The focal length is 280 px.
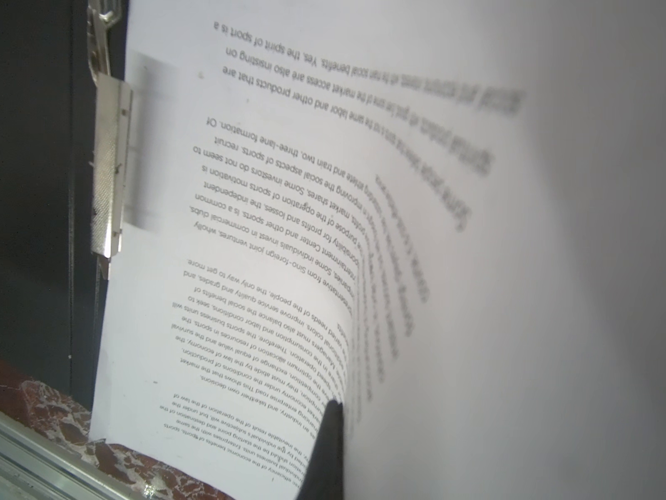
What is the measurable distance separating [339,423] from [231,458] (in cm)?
14.0

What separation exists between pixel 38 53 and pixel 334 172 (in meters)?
0.150

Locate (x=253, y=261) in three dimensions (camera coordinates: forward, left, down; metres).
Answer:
(0.133, 0.037, 0.005)

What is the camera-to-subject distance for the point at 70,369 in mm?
194

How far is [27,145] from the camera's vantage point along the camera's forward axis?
151 mm

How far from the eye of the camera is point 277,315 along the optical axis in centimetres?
14.0

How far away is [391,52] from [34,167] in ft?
0.619

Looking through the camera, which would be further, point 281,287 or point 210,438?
point 210,438

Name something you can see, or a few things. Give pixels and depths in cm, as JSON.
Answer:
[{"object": "folder", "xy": [15, 172], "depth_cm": 15.8}, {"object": "metal clip", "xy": [111, 168], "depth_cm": 11.3}, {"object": "printed sheet", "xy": [218, 277], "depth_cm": 13.9}]

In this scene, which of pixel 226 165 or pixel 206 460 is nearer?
pixel 226 165

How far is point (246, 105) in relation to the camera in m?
0.113

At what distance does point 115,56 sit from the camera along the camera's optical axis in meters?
0.118

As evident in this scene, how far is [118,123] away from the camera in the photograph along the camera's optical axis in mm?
108

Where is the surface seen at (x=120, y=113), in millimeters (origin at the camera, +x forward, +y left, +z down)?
(107, 79, -48)

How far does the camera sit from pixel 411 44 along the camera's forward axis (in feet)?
0.321

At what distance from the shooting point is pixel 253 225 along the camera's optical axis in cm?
12.7

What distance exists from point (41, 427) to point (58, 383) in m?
0.066

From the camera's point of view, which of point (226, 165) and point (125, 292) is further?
point (125, 292)
